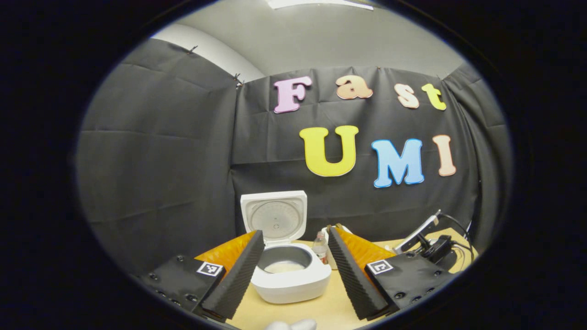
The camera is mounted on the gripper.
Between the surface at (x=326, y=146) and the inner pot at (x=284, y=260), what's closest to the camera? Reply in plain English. Measured from the camera, the closer of the surface at (x=326, y=146) and the inner pot at (x=284, y=260) is the inner pot at (x=284, y=260).
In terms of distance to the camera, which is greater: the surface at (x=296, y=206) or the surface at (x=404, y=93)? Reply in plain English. Of the surface at (x=296, y=206) and the surface at (x=404, y=93), the camera is farther from the surface at (x=404, y=93).
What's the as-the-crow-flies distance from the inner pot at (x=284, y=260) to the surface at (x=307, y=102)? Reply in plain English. Going straight from the inner pot at (x=284, y=260) to the surface at (x=307, y=102) covers 106.5 cm.
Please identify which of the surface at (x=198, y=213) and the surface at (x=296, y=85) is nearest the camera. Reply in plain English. Weighing the surface at (x=198, y=213) against the surface at (x=296, y=85) for camera distance, the nearer is the surface at (x=198, y=213).
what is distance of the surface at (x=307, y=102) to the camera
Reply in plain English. The distance between the camera and the surface at (x=307, y=102) comes out to 90.8 cm.
